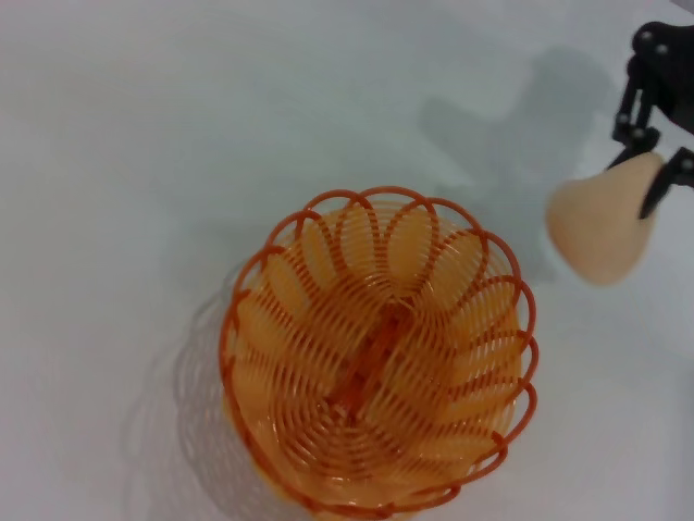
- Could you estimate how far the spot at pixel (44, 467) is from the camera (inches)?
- 10.1 in.
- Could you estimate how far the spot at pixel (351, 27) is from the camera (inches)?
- 20.0 in.
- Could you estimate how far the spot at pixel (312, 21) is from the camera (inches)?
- 19.6 in.
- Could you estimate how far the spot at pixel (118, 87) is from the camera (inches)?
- 15.3 in.
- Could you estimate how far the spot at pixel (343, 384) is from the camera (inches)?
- 11.6 in.
